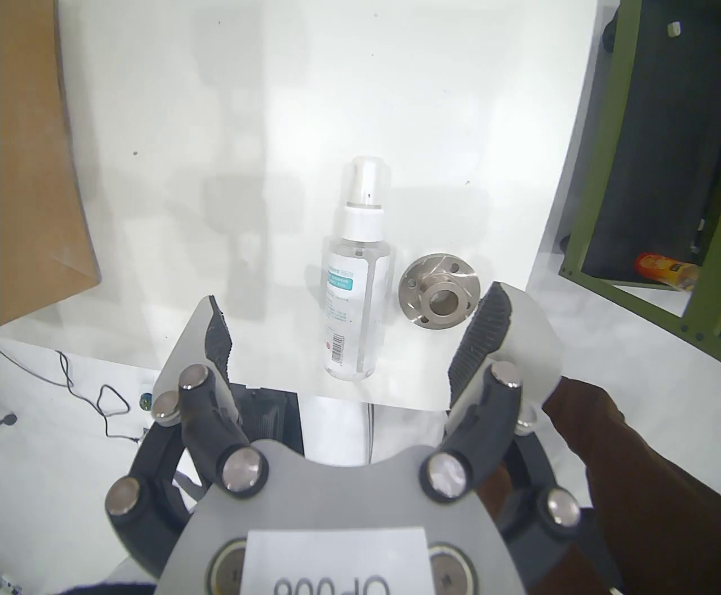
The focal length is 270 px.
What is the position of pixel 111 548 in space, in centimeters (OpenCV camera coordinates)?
(-155.8, 172.4, 158.9)

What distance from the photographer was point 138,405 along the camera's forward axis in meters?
1.138

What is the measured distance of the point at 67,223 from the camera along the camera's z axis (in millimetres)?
196

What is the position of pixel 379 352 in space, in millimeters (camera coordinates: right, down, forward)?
(25, 53, 221)

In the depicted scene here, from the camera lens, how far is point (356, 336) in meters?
0.175

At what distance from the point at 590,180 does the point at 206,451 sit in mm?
827

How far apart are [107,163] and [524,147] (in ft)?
0.950

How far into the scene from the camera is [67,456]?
1.347m

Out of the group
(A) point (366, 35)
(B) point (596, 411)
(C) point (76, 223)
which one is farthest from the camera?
(B) point (596, 411)

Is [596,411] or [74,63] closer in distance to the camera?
[74,63]

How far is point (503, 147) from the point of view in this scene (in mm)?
159

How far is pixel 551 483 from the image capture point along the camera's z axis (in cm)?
6.8

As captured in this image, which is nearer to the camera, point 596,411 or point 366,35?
point 366,35

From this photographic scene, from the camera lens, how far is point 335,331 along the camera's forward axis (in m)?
0.177

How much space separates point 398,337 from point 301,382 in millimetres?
95

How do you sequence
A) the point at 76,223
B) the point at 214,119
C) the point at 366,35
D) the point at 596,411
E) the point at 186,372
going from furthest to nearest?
the point at 596,411
the point at 76,223
the point at 214,119
the point at 366,35
the point at 186,372

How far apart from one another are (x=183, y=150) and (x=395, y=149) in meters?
0.145

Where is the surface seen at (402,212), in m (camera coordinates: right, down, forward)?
(0.036, -0.051, 0.180)

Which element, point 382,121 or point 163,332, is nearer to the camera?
point 382,121

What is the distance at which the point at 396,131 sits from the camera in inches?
6.45

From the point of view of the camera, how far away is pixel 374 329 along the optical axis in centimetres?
18.1

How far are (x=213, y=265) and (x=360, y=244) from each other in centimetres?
12.4

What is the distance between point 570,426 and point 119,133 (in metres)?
0.877
